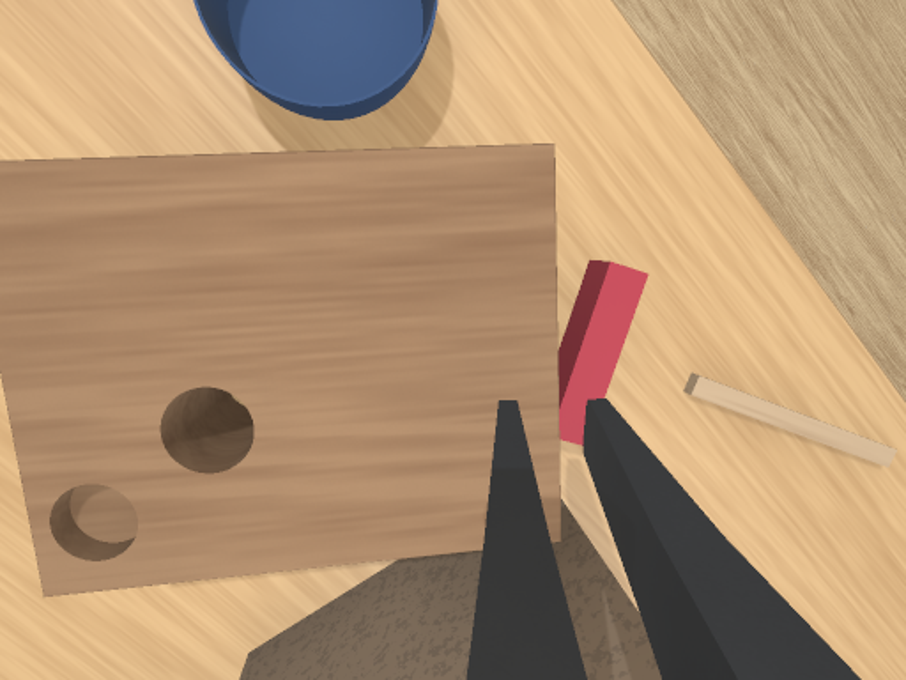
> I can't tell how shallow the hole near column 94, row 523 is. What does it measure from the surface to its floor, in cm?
1
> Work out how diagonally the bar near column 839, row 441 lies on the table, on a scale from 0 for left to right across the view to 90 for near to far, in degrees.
21
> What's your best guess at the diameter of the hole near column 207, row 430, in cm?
3
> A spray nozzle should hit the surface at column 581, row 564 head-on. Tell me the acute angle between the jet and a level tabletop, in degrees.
0
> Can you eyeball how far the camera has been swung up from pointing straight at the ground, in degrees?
12
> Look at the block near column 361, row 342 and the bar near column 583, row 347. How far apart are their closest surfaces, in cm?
1
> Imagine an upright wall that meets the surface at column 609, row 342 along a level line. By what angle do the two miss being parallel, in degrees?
90
